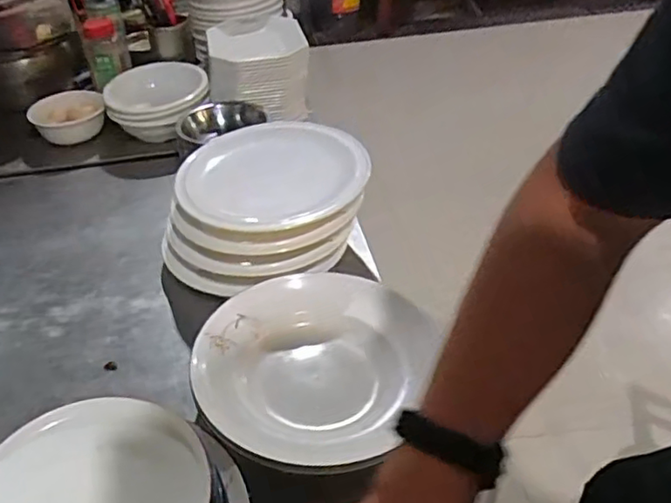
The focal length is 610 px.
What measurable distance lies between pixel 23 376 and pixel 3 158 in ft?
2.304

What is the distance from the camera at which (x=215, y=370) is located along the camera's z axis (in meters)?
0.748

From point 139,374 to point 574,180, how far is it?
0.620m

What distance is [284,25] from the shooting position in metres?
1.618

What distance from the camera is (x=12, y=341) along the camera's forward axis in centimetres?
83.5

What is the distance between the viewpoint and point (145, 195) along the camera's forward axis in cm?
116.8

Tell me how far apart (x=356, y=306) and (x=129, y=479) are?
383 millimetres

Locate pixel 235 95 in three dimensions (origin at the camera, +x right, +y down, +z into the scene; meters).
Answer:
(-0.213, -0.325, 1.275)

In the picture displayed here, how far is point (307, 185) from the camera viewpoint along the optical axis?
0.913 meters

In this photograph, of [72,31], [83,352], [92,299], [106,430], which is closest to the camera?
[106,430]

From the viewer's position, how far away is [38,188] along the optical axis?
1226 millimetres

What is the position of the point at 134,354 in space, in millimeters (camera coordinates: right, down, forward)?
(-287, 146, 836)

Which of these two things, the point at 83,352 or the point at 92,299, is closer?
the point at 83,352

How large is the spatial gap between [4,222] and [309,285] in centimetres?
65.7

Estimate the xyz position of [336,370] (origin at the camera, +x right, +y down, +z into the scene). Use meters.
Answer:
(-0.001, 0.150, 0.767)

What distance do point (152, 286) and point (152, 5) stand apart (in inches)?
30.05

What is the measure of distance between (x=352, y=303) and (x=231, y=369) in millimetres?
190

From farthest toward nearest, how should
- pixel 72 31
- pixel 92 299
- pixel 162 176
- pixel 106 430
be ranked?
pixel 72 31
pixel 162 176
pixel 92 299
pixel 106 430

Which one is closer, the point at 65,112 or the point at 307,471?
the point at 307,471

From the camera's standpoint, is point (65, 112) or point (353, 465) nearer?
point (353, 465)

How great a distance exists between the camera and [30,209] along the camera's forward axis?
3.755 ft

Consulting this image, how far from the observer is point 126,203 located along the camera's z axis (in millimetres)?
1153

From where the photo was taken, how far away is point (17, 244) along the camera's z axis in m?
1.042
